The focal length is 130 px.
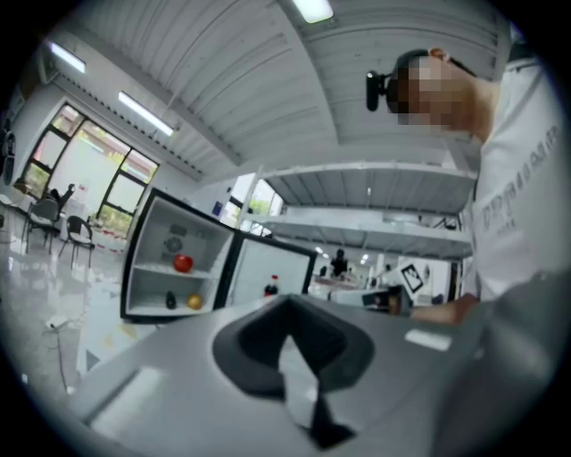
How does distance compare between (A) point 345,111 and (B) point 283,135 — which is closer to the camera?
(A) point 345,111

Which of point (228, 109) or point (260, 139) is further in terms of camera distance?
point (260, 139)

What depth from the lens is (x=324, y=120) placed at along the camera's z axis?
4.058 feet

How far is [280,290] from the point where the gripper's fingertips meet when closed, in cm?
54.2

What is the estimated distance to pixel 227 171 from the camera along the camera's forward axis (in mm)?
2775

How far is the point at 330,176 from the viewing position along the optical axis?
982mm

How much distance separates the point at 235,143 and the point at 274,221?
213.4cm

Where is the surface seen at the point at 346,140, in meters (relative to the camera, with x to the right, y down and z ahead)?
(0.803, -1.183, 1.535)

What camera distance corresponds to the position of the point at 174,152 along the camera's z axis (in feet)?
8.438

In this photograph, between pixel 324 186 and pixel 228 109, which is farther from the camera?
pixel 228 109

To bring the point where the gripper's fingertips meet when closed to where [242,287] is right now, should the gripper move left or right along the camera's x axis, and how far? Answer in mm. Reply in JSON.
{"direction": "left", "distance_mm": 210}

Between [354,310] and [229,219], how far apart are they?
4734 mm

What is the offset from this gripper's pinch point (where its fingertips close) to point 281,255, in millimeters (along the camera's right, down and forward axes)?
(-34, 79, 528)

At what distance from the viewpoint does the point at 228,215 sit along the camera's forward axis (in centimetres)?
432.0

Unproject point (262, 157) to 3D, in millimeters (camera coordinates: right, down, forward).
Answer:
(-440, -1298, 2274)

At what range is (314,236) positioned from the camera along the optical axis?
113.0 centimetres

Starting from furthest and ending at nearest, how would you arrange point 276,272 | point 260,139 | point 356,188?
point 260,139
point 356,188
point 276,272

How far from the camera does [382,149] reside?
4.331 ft

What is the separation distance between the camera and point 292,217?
0.887 metres

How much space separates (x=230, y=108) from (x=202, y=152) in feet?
4.933

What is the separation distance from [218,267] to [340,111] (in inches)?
75.69

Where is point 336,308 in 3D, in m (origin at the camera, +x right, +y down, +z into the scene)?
(0.034, 0.054, 0.080)

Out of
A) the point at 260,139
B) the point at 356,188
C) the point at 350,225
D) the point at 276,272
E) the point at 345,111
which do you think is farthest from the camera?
the point at 260,139

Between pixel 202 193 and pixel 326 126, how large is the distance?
3806 mm

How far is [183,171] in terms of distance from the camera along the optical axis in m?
3.016

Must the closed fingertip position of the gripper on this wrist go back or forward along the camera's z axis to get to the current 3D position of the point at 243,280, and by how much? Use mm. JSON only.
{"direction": "forward", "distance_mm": 464}

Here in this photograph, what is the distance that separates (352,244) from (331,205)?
1.627 feet
